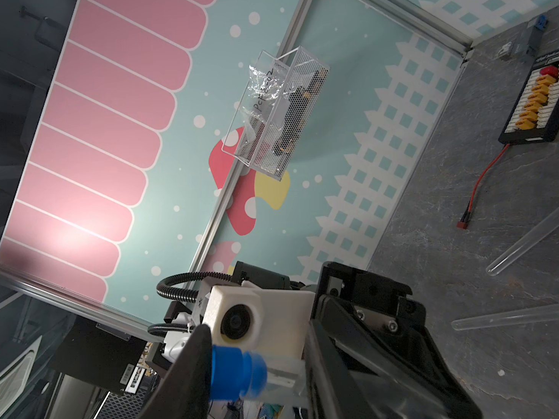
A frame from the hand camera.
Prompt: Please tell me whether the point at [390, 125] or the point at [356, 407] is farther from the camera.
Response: the point at [390, 125]

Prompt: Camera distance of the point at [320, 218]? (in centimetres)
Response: 74.8 centimeters

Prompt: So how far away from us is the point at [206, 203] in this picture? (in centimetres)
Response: 68.8 centimeters

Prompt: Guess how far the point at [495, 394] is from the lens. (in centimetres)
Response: 36.2 centimeters

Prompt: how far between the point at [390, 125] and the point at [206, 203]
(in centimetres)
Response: 54.6 centimeters

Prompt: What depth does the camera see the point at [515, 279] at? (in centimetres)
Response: 38.7 centimeters

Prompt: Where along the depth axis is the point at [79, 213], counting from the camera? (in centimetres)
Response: 64.8 centimeters

